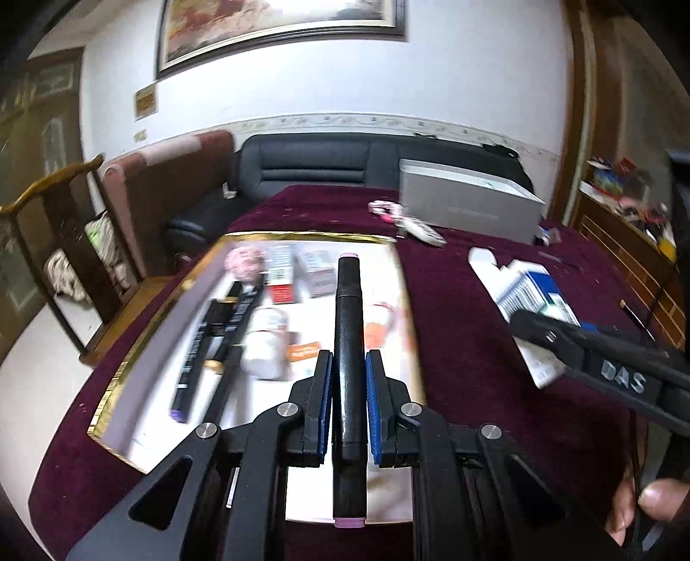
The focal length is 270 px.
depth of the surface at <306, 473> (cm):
14.8
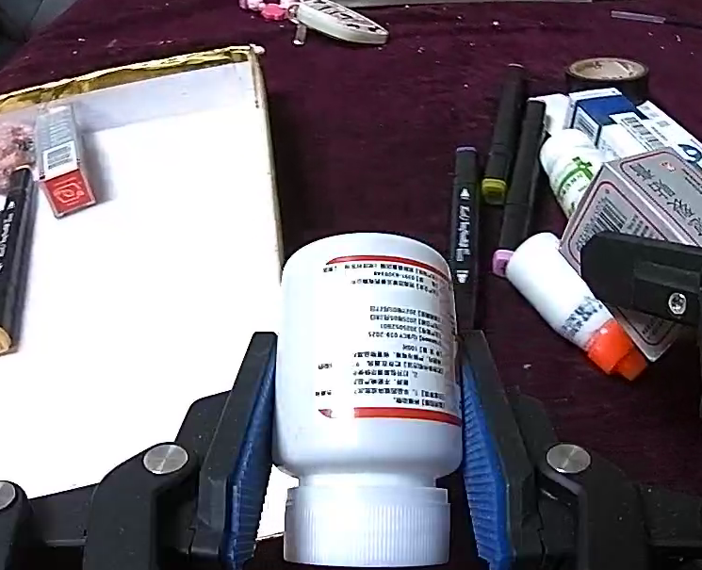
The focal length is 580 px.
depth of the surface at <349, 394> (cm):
9.4
